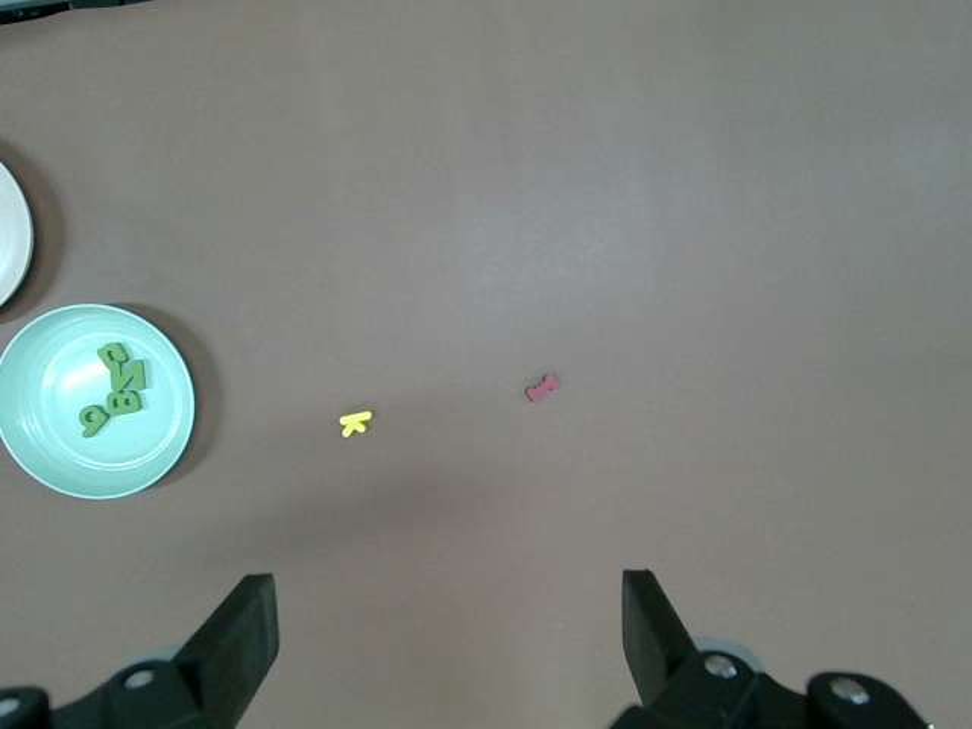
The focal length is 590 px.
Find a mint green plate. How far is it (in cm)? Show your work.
Position in the image: (55, 375)
Edge pixels: (97, 306), (97, 498)
Size in pixels = 498 − 306 = 192 px
Physical size ≈ 19.7 cm
Depth = focal length × physical size / size in pixels = 590 × 19.7 / 192 = 60.5 cm
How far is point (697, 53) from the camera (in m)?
0.60
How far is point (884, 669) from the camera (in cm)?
66.8
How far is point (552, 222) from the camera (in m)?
0.61
